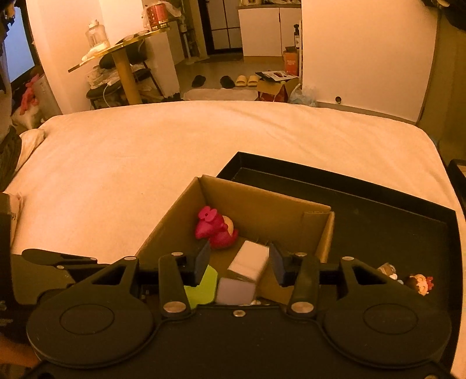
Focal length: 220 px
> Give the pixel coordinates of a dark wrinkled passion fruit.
Not visible
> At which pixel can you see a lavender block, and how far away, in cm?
x=236, y=290, 19 cm
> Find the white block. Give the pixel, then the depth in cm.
x=248, y=261, 24 cm
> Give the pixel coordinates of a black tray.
x=379, y=218
